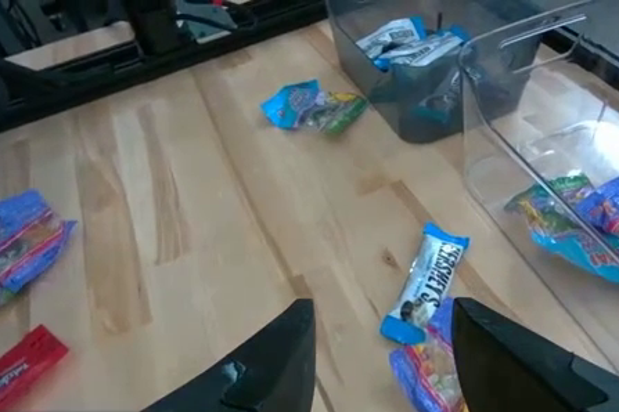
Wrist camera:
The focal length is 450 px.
The range from the camera to the blue-and-white candy at 427,282 is 299 mm.
Taken left-right from the claw, the blue-and-white candy at 427,282 is located 38 mm to the right.
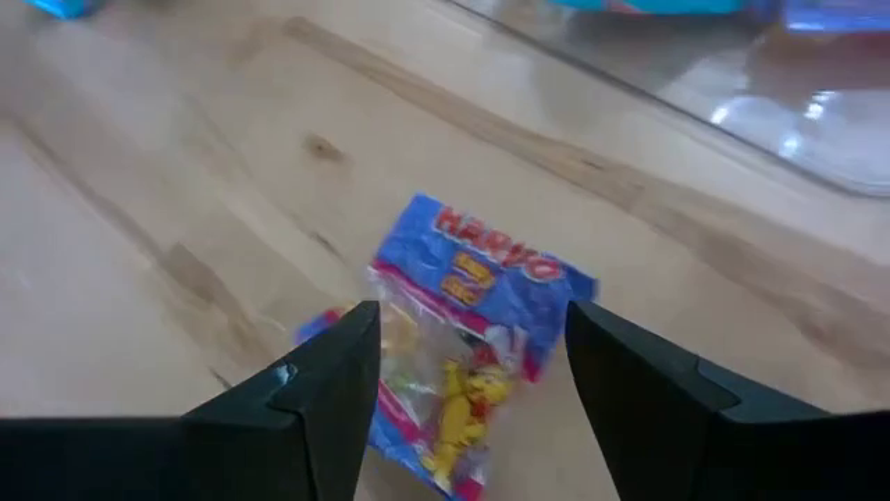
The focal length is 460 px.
The range from the camera to the blue multicolour candy at 466,327 is 130 mm.
Taken left-right from the claw, the blue multicolour candy at 466,327 is located 4 mm to the left.
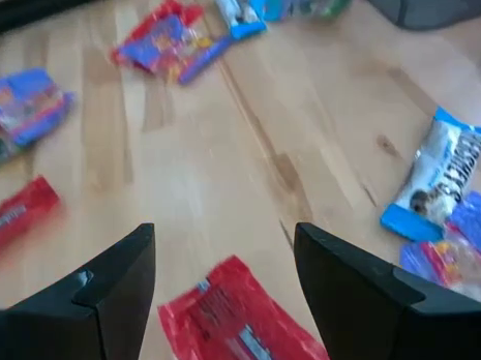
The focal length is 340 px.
The range from the camera to the red candy at 235,321 is 174 mm.
Taken left-right from the claw, the red candy at 235,321 is located 6 mm to the right.
